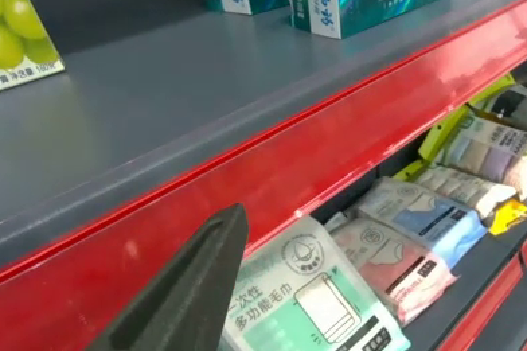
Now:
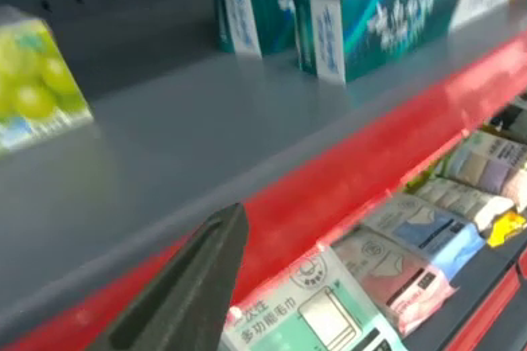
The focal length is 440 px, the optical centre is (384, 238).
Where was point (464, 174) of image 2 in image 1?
[465, 162]
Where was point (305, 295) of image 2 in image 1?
[302, 281]
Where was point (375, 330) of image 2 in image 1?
[374, 318]
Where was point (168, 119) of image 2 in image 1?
[148, 71]
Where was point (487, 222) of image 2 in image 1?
[489, 210]
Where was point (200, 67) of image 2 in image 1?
[186, 25]
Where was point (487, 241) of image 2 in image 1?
[489, 229]
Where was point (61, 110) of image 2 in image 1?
[28, 59]
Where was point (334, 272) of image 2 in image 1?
[331, 258]
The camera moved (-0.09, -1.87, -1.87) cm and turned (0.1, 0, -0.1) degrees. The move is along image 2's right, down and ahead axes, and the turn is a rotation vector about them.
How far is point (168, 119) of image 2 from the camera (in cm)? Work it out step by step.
In image 1: (148, 71)
Lens distortion: small
Corrected for the turn = (148, 71) rotated by (-0.1, 0, 0.1) degrees = (148, 71)
Shift in y = 71 - 119 = -48 px
Pixels from centre = 71 - 238 = -167 px
Depth = (focal length × move down - pixels from centre × move ahead) / shift = (440 × (-1.87) - (-167) × (-1.87)) / (-48) = (-822.8 - 312.29) / (-48) = -1135.09 / (-48) = 23.6 cm
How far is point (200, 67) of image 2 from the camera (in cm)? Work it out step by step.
In image 1: (186, 25)
Lens distortion: small
Corrected for the turn = (186, 25) rotated by (-0.1, 0, 0.1) degrees = (187, 26)
Shift in y = 26 - 67 = -41 px
Pixels from centre = 26 - 238 = -212 px
Depth = (focal length × move down - pixels from centre × move ahead) / shift = (440 × (-1.87) - (-212) × (-1.87)) / (-41) = (-822.8 - 396.44) / (-41) = -1219.24 / (-41) = 29.7 cm
